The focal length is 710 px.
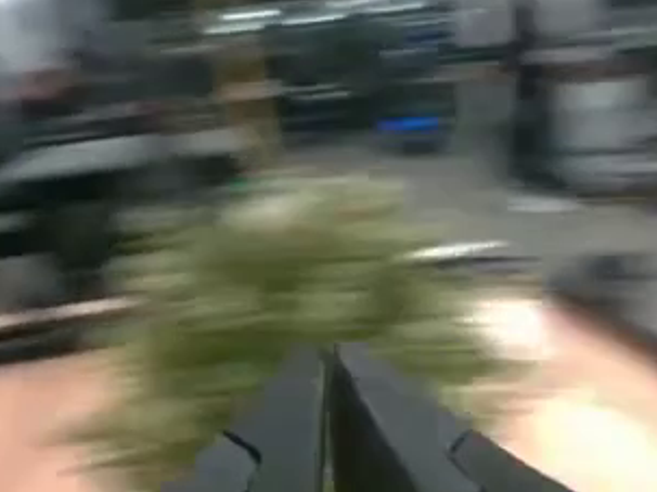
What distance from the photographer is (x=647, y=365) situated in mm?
573

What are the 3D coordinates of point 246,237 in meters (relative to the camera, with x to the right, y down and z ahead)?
(-0.030, -0.003, 0.246)

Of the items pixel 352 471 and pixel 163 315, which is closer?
pixel 352 471

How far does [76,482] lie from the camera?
1.548 feet

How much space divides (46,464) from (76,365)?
0.609ft

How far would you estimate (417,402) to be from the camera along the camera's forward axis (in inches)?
3.27

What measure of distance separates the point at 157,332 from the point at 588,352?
46.1 centimetres

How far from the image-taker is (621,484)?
0.433m

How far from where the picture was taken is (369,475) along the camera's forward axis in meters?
0.080

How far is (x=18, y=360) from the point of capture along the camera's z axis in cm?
69.8

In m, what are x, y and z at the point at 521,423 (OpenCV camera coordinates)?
(0.134, 0.125, 0.507)

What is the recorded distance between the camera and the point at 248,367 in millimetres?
234

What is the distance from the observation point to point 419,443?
0.073m

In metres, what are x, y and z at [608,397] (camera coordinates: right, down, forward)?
(0.203, 0.111, 0.534)

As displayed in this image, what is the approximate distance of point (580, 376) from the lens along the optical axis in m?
0.567

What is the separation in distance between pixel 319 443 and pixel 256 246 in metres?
0.176

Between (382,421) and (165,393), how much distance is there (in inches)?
6.82

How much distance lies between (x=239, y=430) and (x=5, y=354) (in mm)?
714

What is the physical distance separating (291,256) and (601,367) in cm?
41.6
